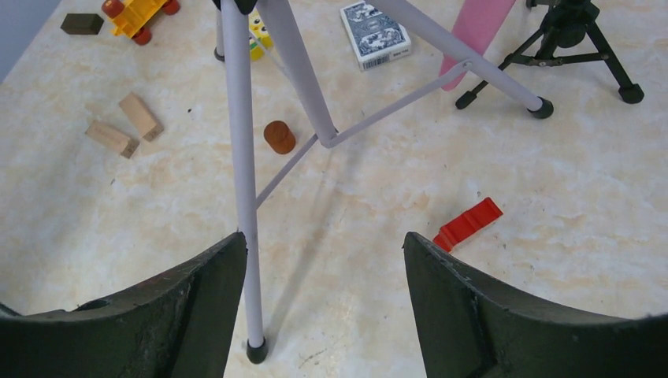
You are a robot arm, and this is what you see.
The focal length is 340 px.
Closer to the TCP: the small red toy or the small black tripod?
[A] the small red toy
[B] the small black tripod
Answer:
A
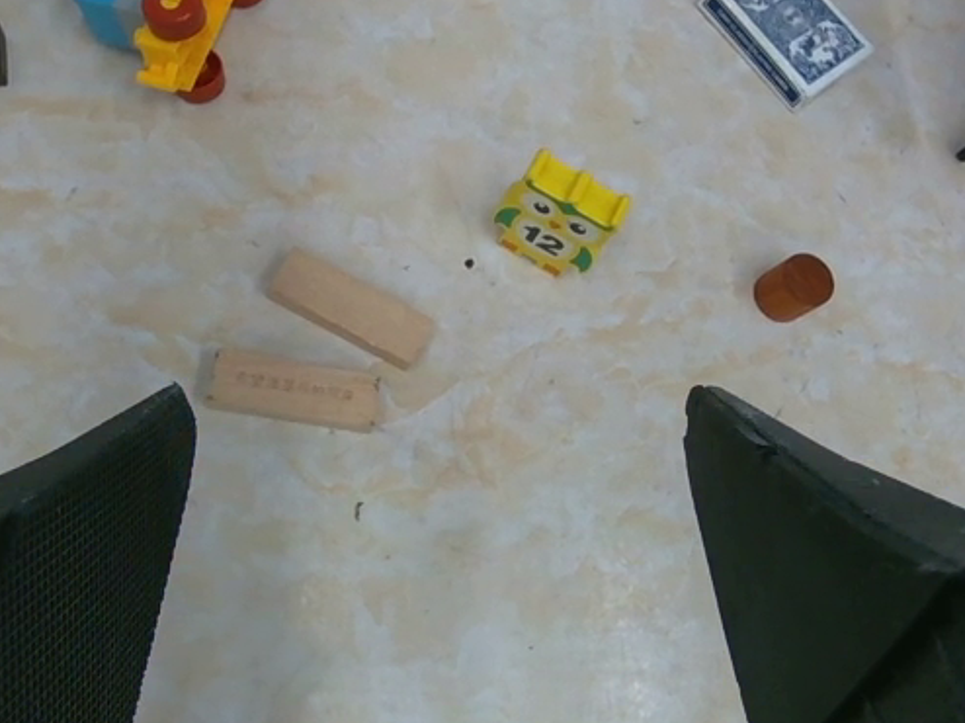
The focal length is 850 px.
Closer to the TCP: the brown cylinder seen at (x=796, y=284) or the owl toy seen at (x=561, y=212)?
[A] the brown cylinder
[B] the owl toy
Answer:
B
